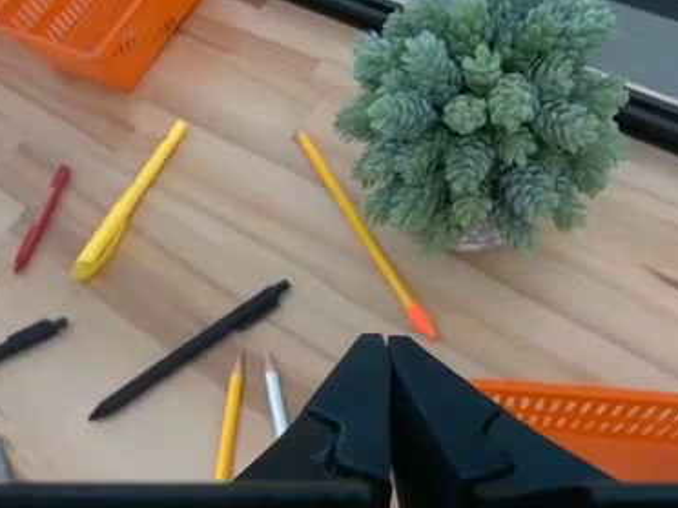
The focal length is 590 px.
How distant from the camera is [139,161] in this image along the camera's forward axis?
43.6cm

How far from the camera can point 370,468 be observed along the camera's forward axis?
2.40 inches

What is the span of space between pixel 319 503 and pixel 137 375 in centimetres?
35.9

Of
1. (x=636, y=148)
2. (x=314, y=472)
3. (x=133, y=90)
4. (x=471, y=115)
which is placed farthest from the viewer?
(x=133, y=90)

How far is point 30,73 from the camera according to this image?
19.37 inches

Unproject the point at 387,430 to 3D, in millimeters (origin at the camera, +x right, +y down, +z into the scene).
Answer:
(6, 21, 70)

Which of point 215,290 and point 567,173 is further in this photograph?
point 215,290

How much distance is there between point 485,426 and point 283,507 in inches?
1.64

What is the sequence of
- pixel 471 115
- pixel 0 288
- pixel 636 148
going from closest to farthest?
pixel 471 115 → pixel 636 148 → pixel 0 288

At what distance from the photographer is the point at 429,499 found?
0.075 meters

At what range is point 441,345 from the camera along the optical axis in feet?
1.136

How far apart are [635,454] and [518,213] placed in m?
0.145

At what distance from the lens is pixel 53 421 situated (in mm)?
361

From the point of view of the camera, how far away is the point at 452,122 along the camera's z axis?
25.7 cm

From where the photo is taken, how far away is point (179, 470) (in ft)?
1.109

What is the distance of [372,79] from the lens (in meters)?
0.301

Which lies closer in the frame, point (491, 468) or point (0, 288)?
point (491, 468)

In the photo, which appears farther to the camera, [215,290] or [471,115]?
[215,290]

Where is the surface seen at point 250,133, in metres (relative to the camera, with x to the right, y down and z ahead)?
(-0.064, -0.088, 0.431)

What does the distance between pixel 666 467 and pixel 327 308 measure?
20.1 centimetres

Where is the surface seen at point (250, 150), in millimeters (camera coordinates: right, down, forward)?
(-63, -74, 425)

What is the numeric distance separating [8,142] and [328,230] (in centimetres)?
27.5

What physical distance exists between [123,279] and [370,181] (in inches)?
7.45
